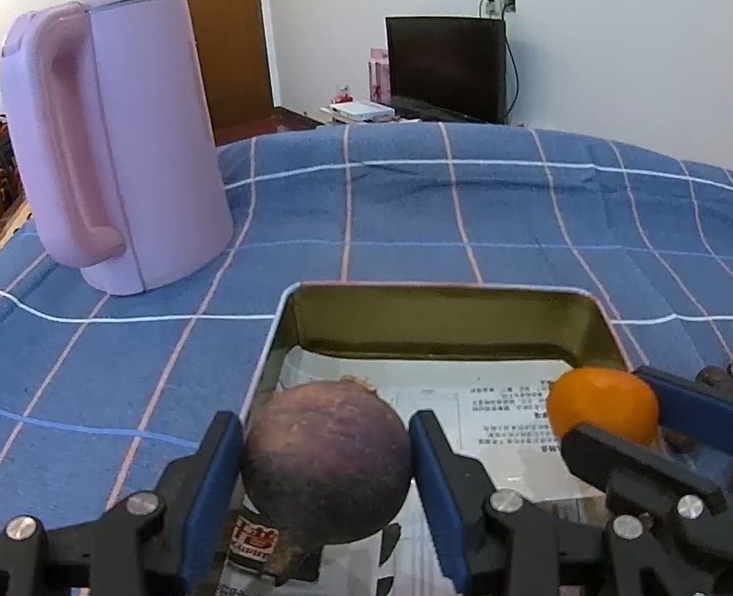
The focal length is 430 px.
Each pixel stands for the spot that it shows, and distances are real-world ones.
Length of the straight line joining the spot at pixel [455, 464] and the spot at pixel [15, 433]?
Close to 22.4 cm.

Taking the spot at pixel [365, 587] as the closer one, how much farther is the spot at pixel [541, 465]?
That's about 3.9 cm.

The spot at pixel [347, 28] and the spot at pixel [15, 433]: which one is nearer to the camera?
The spot at pixel [15, 433] is closest.

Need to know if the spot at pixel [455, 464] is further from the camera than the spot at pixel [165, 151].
no

